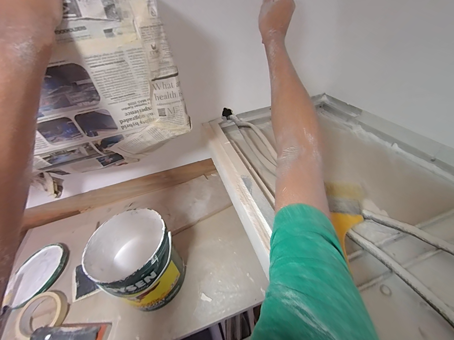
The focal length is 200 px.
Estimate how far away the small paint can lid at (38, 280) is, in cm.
55.7
